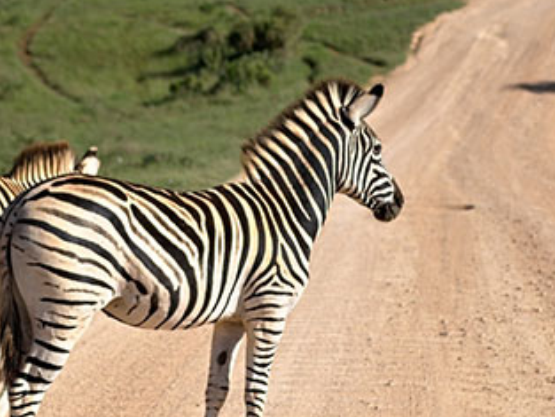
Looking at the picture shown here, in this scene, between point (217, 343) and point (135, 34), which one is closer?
point (217, 343)

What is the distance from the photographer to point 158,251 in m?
6.02

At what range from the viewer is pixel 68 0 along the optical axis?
1991 inches

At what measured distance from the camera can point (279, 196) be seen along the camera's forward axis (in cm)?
676

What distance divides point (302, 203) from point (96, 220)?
1.46m

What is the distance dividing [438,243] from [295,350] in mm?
5529

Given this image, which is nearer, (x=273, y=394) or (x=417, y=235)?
(x=273, y=394)

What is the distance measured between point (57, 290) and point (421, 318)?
5879mm

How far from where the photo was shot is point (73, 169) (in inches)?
322

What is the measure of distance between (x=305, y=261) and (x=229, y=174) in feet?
45.3

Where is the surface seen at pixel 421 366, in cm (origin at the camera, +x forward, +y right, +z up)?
(931, 119, -131)

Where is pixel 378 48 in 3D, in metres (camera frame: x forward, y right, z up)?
(38.90, 3.55, 5.60)

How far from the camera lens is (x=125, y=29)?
43.9 metres

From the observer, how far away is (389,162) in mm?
22725

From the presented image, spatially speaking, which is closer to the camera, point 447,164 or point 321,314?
point 321,314

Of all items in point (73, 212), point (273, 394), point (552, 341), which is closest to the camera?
point (73, 212)

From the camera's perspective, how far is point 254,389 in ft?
21.4

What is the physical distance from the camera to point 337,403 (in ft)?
27.2

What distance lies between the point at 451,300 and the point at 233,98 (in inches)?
903

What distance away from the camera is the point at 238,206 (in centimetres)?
653

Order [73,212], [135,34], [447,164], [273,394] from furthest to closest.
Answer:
[135,34] → [447,164] → [273,394] → [73,212]

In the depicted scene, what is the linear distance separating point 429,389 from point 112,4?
139ft

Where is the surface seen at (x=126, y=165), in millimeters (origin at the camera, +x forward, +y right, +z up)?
(21586, -2909, 825)
